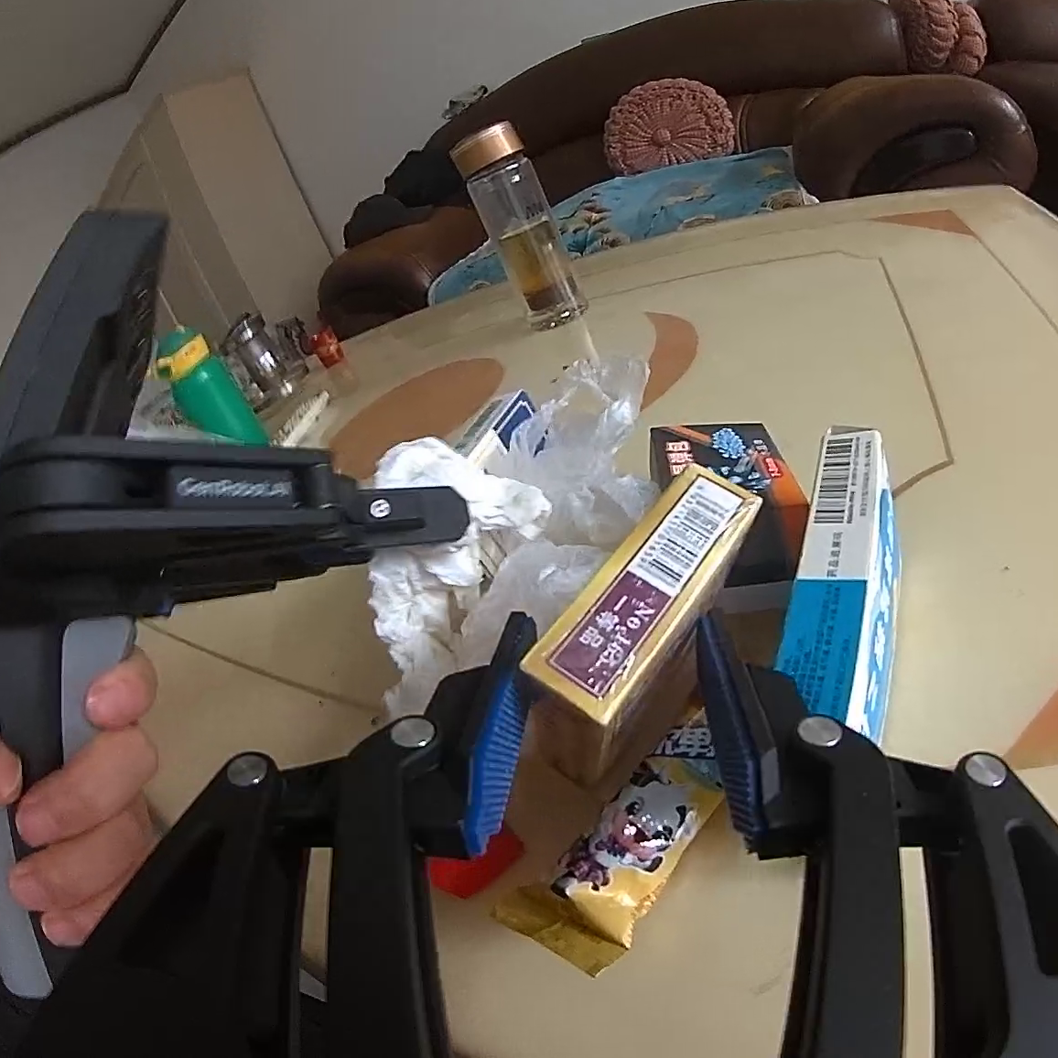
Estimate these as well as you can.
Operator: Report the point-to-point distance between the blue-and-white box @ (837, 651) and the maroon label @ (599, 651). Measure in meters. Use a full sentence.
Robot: The Euclidean distance from the blue-and-white box @ (837, 651) to the maroon label @ (599, 651) measures 0.049 metres.
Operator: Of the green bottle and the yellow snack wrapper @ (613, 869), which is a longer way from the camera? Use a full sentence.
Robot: Looking at the green bottle and the yellow snack wrapper @ (613, 869), the one further back is the green bottle.
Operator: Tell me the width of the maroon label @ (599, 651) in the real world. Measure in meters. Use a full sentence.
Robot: The estimated width of the maroon label @ (599, 651) is 0.012 metres.
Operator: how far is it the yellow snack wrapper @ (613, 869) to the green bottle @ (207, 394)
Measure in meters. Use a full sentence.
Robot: Measured point to point, the yellow snack wrapper @ (613, 869) and the green bottle @ (207, 394) are 0.679 metres apart.
